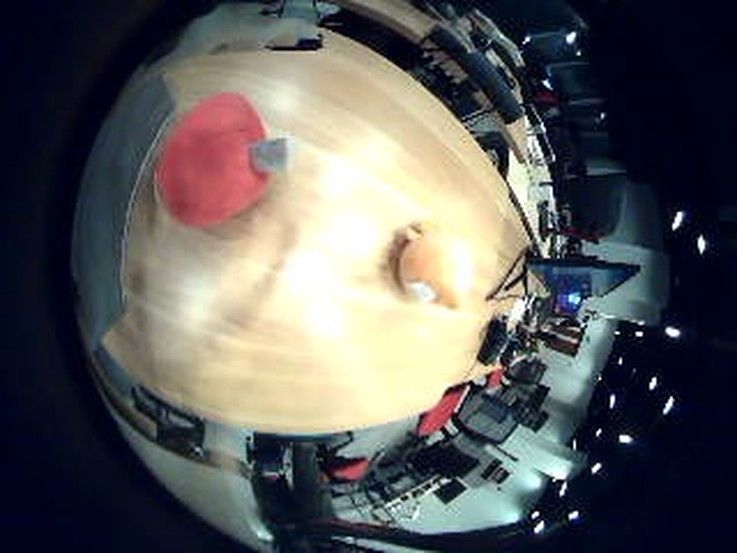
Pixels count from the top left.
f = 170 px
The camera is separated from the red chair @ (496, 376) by 1510 millimetres.
